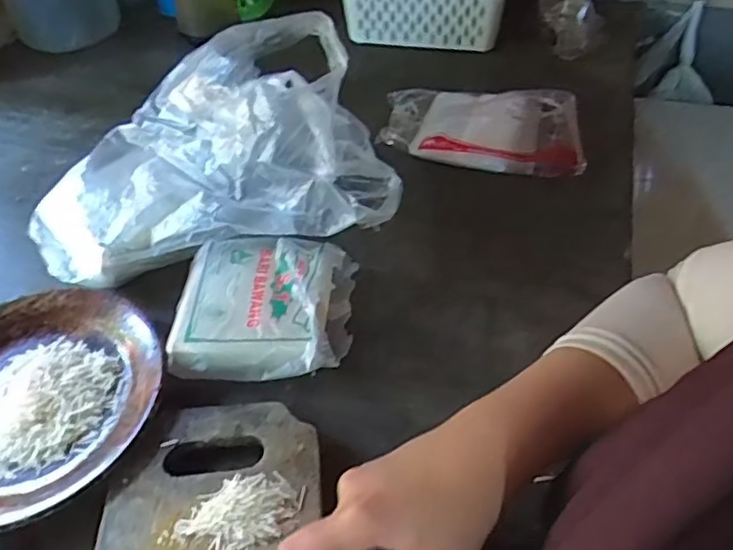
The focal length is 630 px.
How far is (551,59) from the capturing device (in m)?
0.78

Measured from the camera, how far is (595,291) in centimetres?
51.4

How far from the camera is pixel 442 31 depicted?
771mm

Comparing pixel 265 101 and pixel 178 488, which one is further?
pixel 265 101

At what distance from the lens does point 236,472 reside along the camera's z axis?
15.62 inches

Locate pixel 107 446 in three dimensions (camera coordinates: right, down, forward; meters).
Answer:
(-0.170, 0.113, 0.413)

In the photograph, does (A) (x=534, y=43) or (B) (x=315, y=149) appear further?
(A) (x=534, y=43)

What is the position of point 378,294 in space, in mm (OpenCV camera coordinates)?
(10, 16, 517)

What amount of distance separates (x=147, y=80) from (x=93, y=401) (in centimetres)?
47.9

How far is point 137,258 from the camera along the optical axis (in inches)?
19.63

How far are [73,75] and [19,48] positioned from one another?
9.5 centimetres

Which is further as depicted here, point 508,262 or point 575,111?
point 575,111

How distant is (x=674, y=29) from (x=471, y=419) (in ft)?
2.38

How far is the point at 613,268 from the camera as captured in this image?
53.3 cm

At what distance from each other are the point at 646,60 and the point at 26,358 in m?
0.82

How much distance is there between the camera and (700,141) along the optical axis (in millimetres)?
863

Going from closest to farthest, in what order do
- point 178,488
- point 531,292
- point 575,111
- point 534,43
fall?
point 178,488 → point 531,292 → point 575,111 → point 534,43

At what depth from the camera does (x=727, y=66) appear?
837mm

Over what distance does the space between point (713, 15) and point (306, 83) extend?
0.62m

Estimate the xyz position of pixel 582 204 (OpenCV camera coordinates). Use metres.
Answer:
(0.202, -0.066, 0.587)

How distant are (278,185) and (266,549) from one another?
263 millimetres

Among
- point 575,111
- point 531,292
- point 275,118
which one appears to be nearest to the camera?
point 275,118

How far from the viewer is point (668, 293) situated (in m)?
0.41
